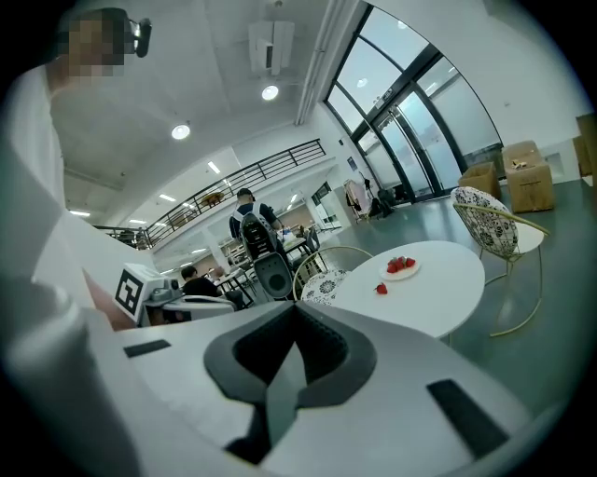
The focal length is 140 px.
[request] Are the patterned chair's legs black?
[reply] No, they are gold-colored.
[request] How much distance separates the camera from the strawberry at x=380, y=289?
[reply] 0.39 metres.
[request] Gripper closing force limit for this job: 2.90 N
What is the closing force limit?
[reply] The closing force limit is 2.90 N.
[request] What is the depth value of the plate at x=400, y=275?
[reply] 0.40 metres.
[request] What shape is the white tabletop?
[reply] Round
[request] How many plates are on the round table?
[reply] There is one plate on the round table.
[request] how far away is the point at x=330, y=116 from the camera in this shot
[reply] 3.93 metres.
